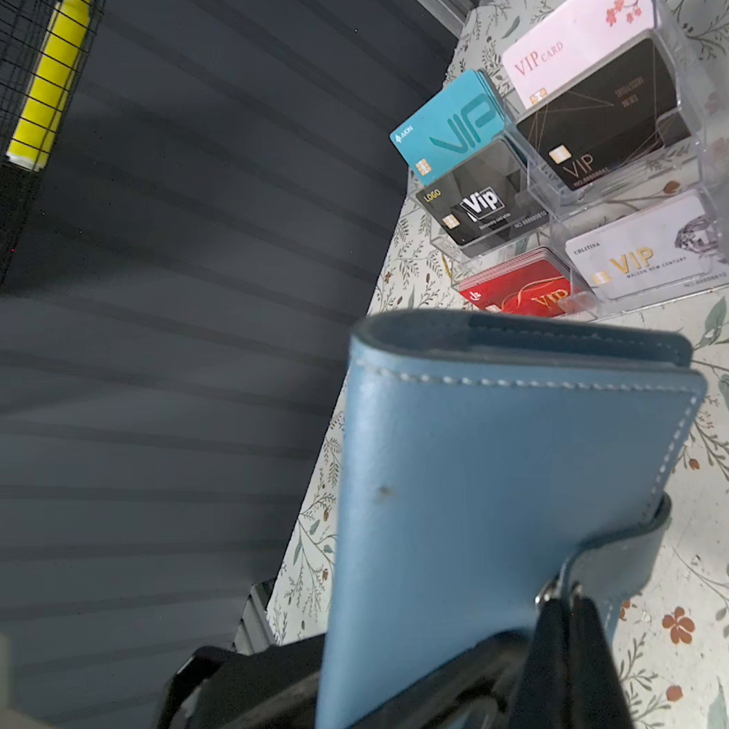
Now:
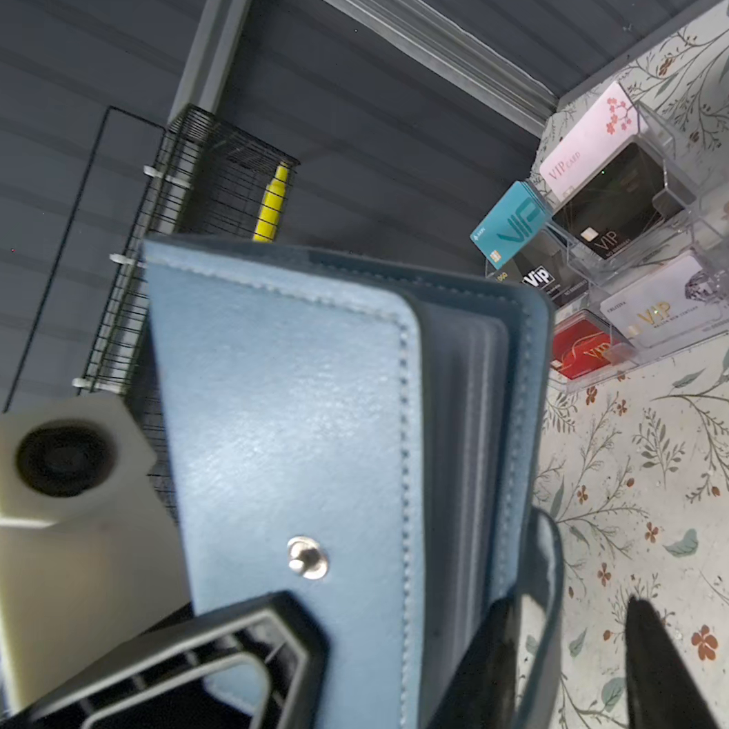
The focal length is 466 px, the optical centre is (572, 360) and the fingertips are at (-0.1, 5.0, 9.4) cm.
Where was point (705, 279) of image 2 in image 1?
[704, 226]
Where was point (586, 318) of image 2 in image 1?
[546, 259]
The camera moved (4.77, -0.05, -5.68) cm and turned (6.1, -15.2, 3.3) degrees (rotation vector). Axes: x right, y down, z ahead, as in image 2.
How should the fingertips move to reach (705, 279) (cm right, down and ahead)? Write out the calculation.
Match in image 1: (704, 226)
Lens distortion: small
With the camera's turn undone = (704, 226) rotated by (-6.1, 15.2, -3.3) degrees = (838, 254)
Parallax in x = 838 − 705 = 133 px
Pixels from centre = 838 − 572 = 266 px
Depth = (focal length × move right − pixels from centre × move ahead) ÷ parallax = (466 × 4.77 − 266 × (-5.68)) ÷ 133 = (2222.82 − (-1510.88)) ÷ 133 = 3733.7 ÷ 133 = 28.1 cm
Right of the camera ≈ 8.0 cm
Down from the camera ≈ -4.6 cm
From the fingertips = (right, down, depth) − fingertips = (8.0, -4.6, 28.1) − (-0.1, 5.0, 9.4) = (8.1, -9.6, 18.7) cm
Between the fingers? no
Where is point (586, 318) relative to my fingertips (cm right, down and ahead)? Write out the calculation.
Match in image 1: (546, 259)
Lens distortion: small
With the camera's turn undone = (546, 259) rotated by (-6.1, 15.2, -3.3) degrees = (666, 307)
Parallax in x = 666 − 586 = 80 px
Pixels from centre = 666 − 572 = 94 px
Depth = (focal length × move right − pixels from centre × move ahead) ÷ parallax = (466 × 4.77 − 94 × (-5.68)) ÷ 80 = (2222.82 − (-533.92)) ÷ 80 = 2756.74 ÷ 80 = 34.5 cm
Right of the camera ≈ 1.0 cm
Down from the camera ≈ -2.9 cm
From the fingertips = (right, down, depth) − fingertips = (1.0, -2.9, 34.5) − (-0.1, 5.0, 9.4) = (1.1, -7.9, 25.1) cm
Between the fingers? no
